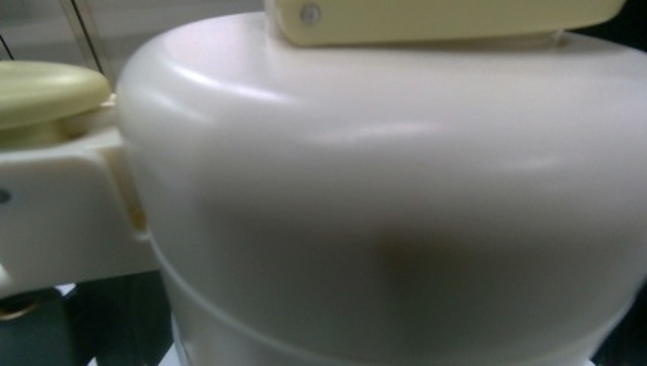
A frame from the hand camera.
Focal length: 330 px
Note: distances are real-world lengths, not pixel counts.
How much distance lies between point (64,19) and point (101,67), point to point?
17.0 cm.

What's the depth of point (173,16) in this frame?
122.0 cm.

Which one is closer to the lens, point (64,19) or point (173,20), in this image?
Point (64,19).

How far back from the lens is point (101,67)?
115.8 cm.

How far does the camera sit from point (98,35)?
110.7 cm.

Quick one: depth of point (93,61)?
113.6 cm.

